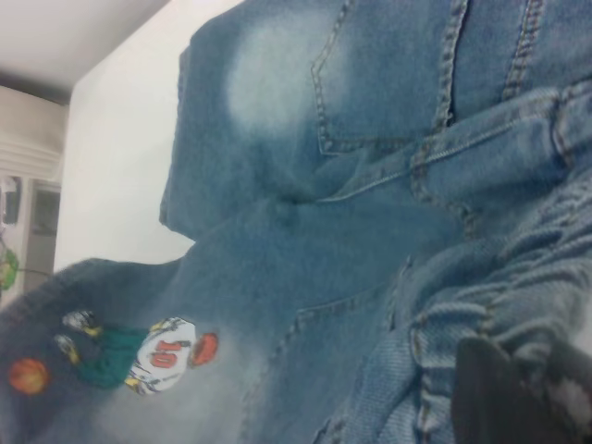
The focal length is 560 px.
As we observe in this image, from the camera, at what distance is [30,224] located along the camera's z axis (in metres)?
1.634

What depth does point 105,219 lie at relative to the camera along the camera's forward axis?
30.28 inches

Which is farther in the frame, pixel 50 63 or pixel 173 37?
pixel 50 63

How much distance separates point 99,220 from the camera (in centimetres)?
78.9

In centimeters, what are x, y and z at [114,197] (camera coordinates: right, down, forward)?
(-23.5, -4.1, 75.3)

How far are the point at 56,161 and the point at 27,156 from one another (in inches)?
1.93

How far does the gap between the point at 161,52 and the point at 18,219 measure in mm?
1169

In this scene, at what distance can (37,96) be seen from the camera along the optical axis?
103.8cm

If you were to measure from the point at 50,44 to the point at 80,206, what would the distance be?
0.254m

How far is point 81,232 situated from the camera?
2.770 ft

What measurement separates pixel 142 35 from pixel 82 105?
9.00 inches

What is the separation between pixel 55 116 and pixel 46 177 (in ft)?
0.383

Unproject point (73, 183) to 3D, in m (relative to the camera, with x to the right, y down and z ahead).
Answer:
(-0.346, -0.071, 0.906)

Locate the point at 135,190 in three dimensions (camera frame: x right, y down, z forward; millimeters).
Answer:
(-192, -47, 699)

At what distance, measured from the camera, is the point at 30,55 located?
2.969 feet

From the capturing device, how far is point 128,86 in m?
0.762

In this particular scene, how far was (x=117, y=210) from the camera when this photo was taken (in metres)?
0.738

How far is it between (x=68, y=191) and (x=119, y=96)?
0.220m

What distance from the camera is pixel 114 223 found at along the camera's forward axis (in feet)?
2.433
